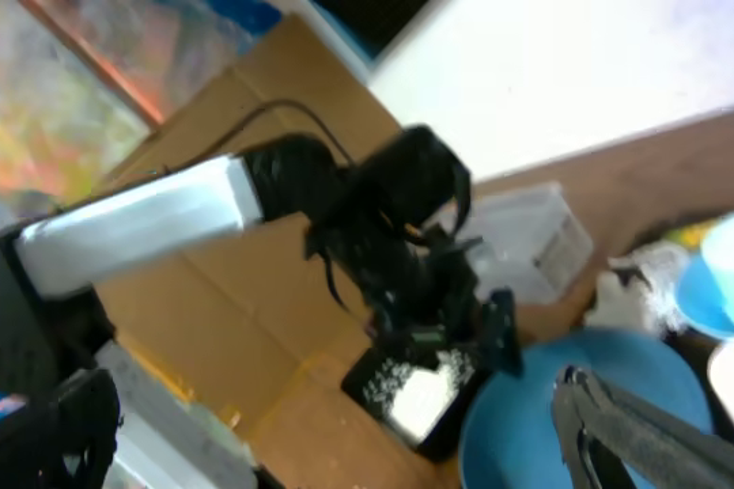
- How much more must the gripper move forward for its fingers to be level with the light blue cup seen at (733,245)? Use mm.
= 206
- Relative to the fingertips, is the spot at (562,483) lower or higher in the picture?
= lower
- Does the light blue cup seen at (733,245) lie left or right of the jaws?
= right
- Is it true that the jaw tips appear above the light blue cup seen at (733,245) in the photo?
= no
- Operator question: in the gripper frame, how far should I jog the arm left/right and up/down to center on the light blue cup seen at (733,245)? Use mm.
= 282 to the right, then 56 down
